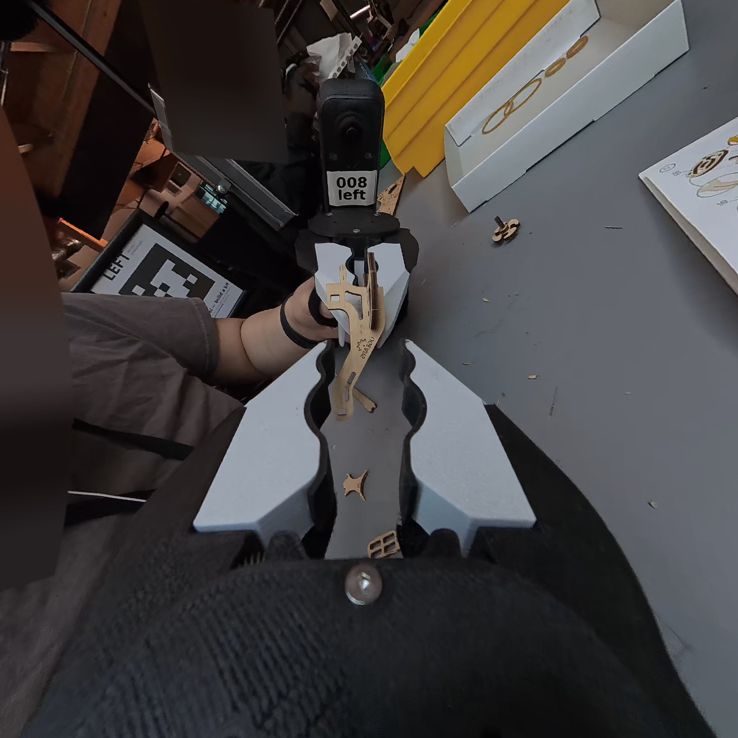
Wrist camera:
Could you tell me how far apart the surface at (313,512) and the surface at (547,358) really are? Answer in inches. 6.2
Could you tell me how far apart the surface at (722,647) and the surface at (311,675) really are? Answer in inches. 5.0
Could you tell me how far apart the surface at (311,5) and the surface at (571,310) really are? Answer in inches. 261.7
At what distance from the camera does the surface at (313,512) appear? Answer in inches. 2.9
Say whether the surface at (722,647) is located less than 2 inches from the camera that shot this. no
